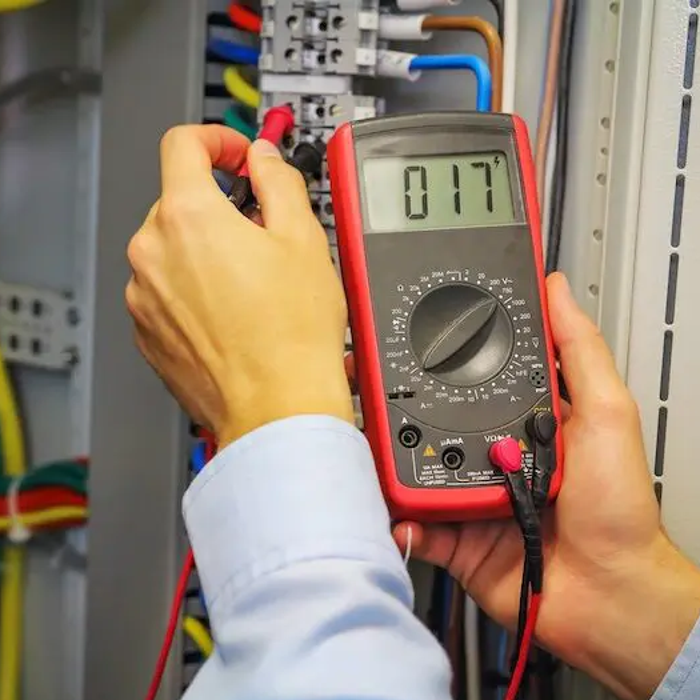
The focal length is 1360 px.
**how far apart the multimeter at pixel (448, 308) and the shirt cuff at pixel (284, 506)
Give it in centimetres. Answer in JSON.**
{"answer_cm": 15.3}

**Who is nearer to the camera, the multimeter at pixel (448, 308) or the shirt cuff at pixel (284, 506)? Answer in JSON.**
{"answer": "shirt cuff"}

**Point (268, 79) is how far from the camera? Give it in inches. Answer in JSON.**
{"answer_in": 28.4}

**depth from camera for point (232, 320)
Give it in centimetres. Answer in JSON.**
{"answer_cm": 59.2}

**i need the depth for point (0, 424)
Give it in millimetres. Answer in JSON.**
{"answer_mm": 873}

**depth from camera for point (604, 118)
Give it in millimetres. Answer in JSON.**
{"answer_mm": 709}

